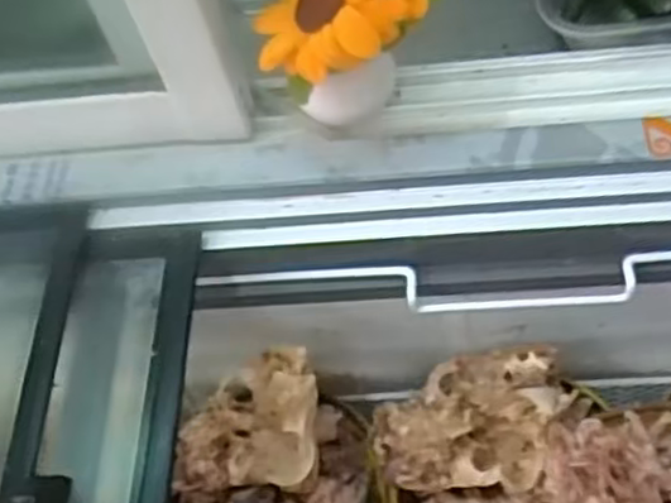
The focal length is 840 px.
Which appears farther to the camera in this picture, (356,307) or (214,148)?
(356,307)

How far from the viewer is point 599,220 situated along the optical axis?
581 millimetres

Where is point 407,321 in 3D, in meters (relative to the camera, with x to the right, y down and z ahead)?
(0.058, 0.056, 0.681)

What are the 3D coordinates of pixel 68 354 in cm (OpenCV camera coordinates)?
(-18.0, 6.9, 58.2)

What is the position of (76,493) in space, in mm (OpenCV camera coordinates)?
(-160, 149, 536)

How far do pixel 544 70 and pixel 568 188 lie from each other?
0.354 feet

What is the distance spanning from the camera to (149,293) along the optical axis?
58.0 centimetres

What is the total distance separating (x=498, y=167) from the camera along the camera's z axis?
1.878ft

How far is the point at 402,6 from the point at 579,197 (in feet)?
0.615

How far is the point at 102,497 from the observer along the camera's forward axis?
0.553m

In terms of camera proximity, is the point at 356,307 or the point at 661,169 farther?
the point at 356,307

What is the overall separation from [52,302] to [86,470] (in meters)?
0.114

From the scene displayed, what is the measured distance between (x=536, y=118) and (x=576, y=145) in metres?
0.050

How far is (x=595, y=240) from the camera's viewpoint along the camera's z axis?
0.588 meters

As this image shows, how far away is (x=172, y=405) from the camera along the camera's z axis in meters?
0.542

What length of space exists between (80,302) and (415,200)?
24.1cm

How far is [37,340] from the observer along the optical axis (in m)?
0.568

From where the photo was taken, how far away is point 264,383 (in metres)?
0.661

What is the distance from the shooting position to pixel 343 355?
71.1 centimetres

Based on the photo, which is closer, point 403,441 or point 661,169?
point 661,169

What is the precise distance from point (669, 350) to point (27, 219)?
0.519 metres
